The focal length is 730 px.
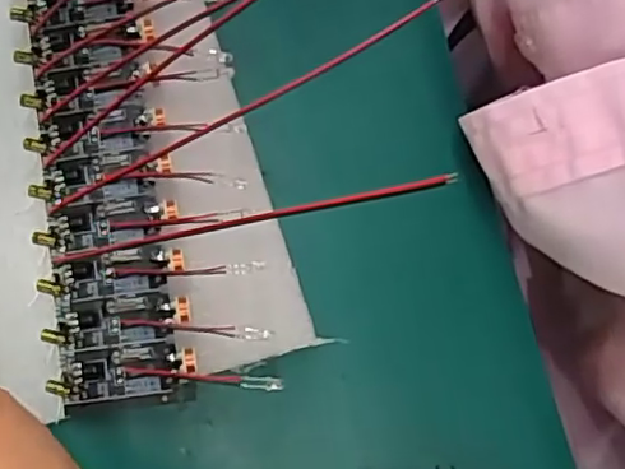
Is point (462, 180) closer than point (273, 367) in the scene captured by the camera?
No

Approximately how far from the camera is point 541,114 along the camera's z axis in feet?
0.75

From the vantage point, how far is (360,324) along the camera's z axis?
0.24 m

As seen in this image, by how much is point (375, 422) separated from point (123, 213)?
10.5cm

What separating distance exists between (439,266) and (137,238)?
0.10 metres

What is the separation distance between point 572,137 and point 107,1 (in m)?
0.15

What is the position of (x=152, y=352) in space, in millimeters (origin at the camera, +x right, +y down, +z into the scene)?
(-50, 37, 221)

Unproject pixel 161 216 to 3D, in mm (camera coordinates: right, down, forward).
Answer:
(-49, -6, 229)

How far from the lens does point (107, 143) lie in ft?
0.77

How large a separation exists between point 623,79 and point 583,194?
0.03 meters

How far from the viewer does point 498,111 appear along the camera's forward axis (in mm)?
235

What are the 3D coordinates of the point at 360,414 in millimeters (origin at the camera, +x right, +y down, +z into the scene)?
(14, 58, 242)

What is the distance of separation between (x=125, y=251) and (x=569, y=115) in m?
0.13

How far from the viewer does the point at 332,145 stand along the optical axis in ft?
0.84

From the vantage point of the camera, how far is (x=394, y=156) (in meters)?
0.26

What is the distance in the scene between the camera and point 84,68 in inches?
9.36

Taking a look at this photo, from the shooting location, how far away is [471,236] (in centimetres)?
25.5

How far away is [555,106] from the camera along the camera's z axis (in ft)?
0.74
